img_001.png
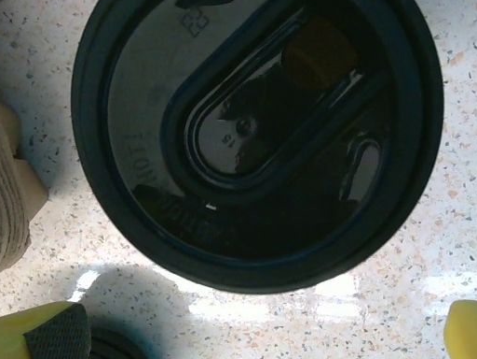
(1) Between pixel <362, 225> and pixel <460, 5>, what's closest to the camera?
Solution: Pixel <362, 225>.
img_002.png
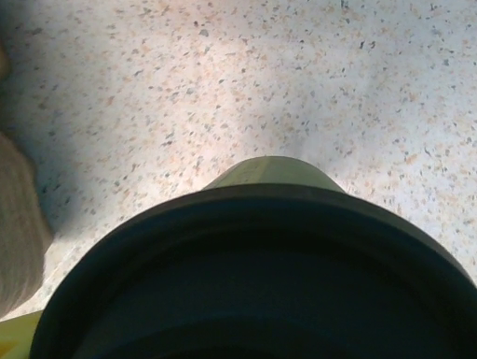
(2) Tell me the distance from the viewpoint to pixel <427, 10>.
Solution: Approximately 20.9 cm.
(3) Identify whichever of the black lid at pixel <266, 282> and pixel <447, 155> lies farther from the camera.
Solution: Pixel <447, 155>.
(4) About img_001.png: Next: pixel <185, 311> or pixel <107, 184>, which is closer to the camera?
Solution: Pixel <107, 184>.
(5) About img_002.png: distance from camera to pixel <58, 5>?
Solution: Approximately 22.4 cm.
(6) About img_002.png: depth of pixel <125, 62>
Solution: Approximately 22.6 cm.
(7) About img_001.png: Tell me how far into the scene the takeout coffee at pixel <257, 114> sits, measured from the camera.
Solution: Approximately 7.6 cm.
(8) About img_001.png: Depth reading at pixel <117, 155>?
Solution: Approximately 8.3 cm.
